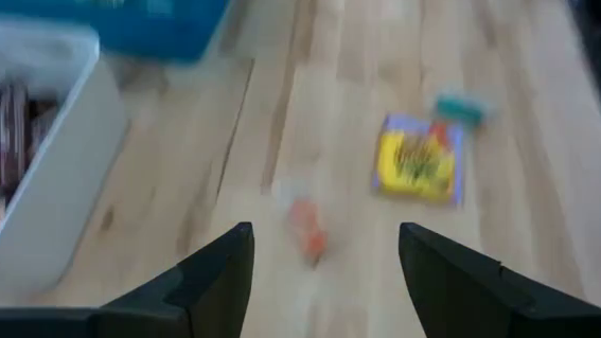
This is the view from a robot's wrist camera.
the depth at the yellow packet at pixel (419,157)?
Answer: 30.5 cm
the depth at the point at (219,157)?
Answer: 31.0 cm
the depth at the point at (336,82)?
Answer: 35.9 cm
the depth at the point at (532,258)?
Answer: 27.7 cm
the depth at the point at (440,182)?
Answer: 29.6 cm
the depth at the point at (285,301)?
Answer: 25.3 cm
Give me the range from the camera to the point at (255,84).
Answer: 35.3 cm
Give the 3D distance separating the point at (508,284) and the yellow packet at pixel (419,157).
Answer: 25.0 cm
